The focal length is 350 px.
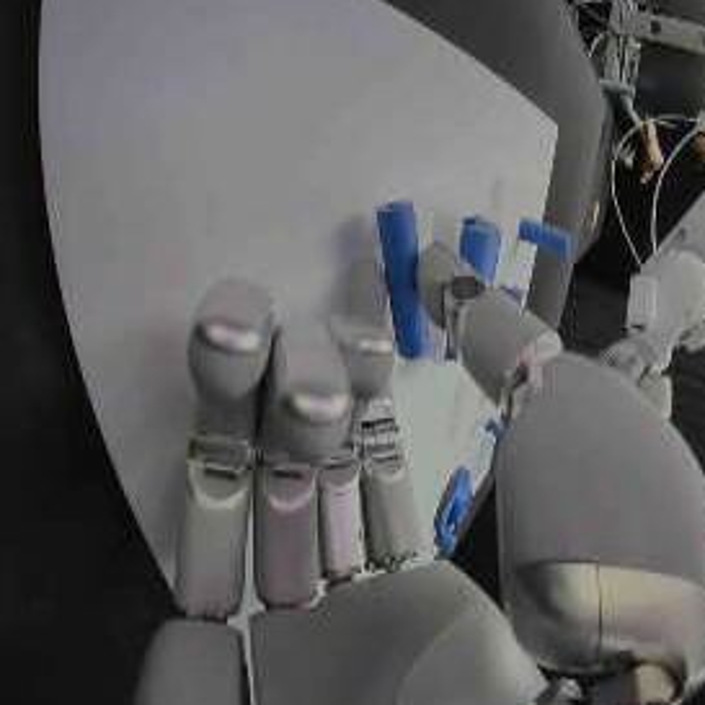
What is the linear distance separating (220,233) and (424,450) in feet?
0.632

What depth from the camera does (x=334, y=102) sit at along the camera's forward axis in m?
0.110

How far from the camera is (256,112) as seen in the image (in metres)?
0.093

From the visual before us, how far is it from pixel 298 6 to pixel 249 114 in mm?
32

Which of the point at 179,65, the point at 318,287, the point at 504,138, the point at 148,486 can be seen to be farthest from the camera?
the point at 504,138

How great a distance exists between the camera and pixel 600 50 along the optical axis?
1.103m

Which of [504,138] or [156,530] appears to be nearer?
[156,530]

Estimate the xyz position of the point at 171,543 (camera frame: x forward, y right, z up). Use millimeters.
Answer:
(113, -68, -54)

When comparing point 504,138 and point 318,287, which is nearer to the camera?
point 318,287

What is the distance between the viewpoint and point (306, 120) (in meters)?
0.105

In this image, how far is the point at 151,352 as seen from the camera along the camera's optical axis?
0.093 m

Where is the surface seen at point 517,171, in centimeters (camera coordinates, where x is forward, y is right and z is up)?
(23.4, 12.4, 11.5)

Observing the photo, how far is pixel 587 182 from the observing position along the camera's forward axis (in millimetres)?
485

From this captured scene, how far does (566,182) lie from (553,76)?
0.538 feet

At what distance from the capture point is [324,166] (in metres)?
0.117

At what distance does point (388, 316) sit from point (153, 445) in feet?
0.368

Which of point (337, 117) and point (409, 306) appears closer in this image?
point (337, 117)

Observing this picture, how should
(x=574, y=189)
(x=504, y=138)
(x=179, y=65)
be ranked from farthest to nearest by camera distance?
(x=574, y=189)
(x=504, y=138)
(x=179, y=65)

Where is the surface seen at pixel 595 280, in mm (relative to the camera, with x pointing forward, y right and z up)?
(2043, 1705, 434)

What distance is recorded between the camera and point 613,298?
191.0 cm

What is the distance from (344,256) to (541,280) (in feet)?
1.165

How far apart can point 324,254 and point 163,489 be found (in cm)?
8.7

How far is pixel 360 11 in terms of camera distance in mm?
103
